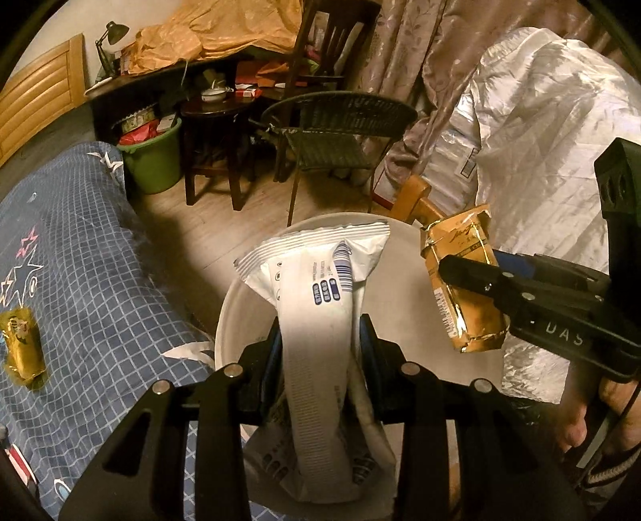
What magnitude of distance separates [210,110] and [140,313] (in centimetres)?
76.2

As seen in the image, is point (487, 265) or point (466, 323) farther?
point (466, 323)

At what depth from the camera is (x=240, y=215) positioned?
96.6 centimetres

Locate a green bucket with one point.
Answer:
(154, 160)

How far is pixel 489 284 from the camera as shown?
117 millimetres

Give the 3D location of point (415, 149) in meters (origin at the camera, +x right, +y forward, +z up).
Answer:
(0.372, 0.866, 0.465)

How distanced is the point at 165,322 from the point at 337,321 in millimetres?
168

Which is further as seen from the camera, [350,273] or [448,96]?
[448,96]

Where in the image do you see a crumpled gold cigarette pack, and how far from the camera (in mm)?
(474,316), 146 mm

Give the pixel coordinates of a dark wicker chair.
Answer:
[337,132]

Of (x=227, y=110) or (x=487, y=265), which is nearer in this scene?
(x=487, y=265)

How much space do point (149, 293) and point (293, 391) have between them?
19.5 centimetres

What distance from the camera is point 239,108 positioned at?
67.8cm

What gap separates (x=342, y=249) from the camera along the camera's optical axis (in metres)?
0.114

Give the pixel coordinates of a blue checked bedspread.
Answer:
(80, 257)

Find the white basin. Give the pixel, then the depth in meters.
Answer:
(401, 297), 0.305 meters

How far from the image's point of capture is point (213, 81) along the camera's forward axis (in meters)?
0.822

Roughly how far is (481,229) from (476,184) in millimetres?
604

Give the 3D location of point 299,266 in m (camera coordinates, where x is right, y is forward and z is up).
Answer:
(-0.011, 0.112, -0.001)

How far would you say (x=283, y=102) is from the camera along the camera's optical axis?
517 mm

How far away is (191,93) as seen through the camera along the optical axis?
0.784 meters

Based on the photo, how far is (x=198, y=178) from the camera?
3.478 feet

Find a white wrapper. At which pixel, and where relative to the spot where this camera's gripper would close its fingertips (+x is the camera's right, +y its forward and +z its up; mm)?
(321, 305), offset (-1, -31, 19)
